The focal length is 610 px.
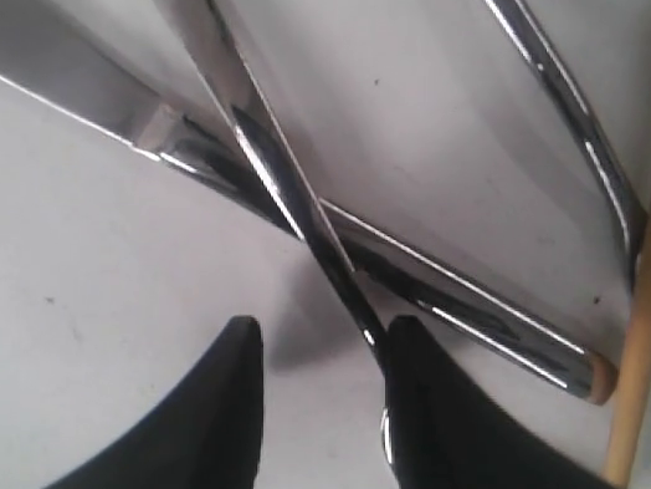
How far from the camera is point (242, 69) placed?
4.65 inches

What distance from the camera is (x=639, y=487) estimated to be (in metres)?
0.143

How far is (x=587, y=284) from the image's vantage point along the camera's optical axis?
0.133 m

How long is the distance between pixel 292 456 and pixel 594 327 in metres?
0.070

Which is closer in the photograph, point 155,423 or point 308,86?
point 155,423

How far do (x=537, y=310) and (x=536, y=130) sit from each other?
0.125 feet

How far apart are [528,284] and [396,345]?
42 mm

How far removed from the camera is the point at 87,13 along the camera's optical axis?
11.5cm

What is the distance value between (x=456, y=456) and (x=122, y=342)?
7.7 centimetres

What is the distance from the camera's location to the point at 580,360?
135mm

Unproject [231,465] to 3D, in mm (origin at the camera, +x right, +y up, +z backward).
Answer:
(-13, -30, -88)

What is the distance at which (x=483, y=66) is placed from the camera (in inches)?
4.84

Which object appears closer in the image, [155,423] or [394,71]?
[155,423]

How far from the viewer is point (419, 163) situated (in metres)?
0.125

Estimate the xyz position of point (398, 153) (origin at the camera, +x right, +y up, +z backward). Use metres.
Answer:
(0.015, 0.019, -0.124)

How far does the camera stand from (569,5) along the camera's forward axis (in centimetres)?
12.2

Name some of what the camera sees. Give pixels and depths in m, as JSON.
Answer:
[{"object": "steel knife", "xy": [34, 51], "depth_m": 0.115}]
